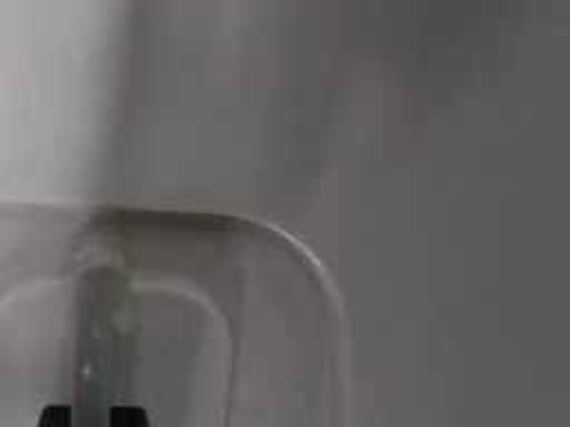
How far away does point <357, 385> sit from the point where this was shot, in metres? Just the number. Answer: 0.195
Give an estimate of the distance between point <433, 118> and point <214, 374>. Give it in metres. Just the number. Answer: 0.070
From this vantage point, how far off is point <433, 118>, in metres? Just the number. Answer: 0.184
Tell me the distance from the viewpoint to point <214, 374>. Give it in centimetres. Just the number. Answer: 18.5
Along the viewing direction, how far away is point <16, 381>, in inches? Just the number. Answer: 6.7
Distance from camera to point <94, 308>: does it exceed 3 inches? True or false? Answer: true
